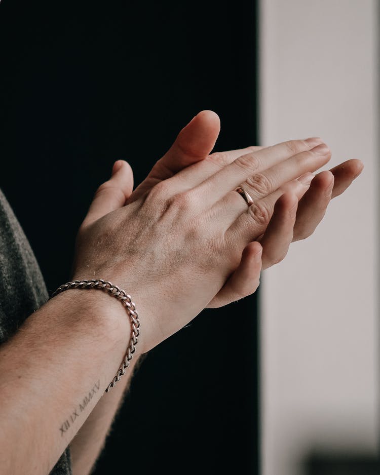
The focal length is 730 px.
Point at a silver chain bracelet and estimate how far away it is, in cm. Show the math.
Pixel: (128, 308)
Endpoints: (92, 279), (131, 358)
Apparent size = √((131 - 92)² + (358 - 279)²) = 88 px
Physical size ≈ 5.7 cm
Depth = focal length · physical size / apparent size = 730 · 5.7 / 88 = 47.3 cm
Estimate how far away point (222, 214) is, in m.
0.527
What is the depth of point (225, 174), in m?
0.550
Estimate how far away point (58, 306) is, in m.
0.463
